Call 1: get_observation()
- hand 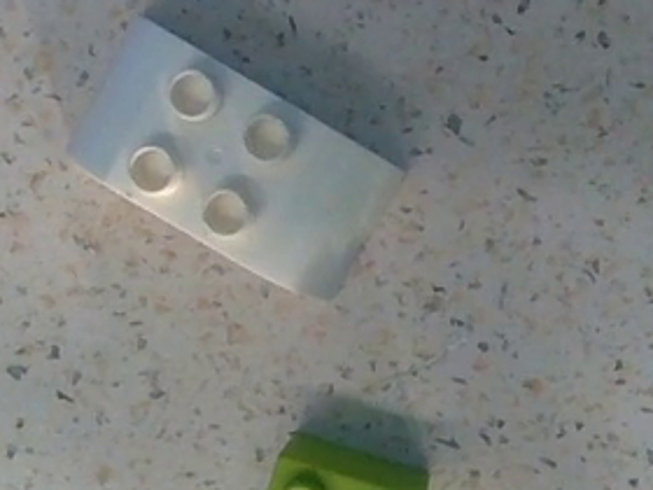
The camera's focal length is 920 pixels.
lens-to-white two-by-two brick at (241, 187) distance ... 174 millimetres.
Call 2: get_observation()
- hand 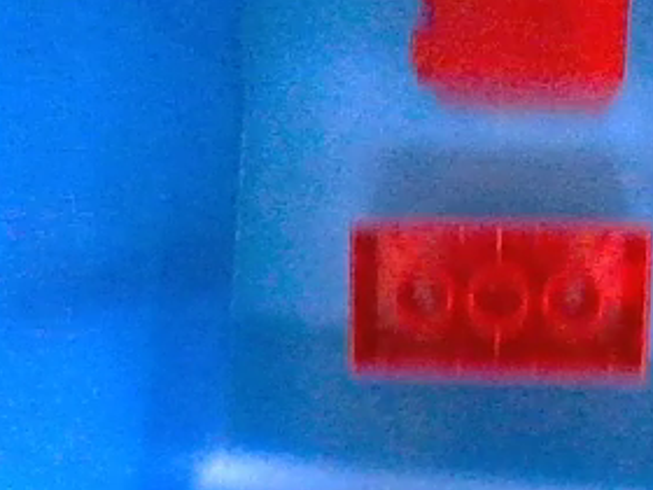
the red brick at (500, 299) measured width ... 33 millimetres.
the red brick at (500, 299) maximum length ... 64 millimetres.
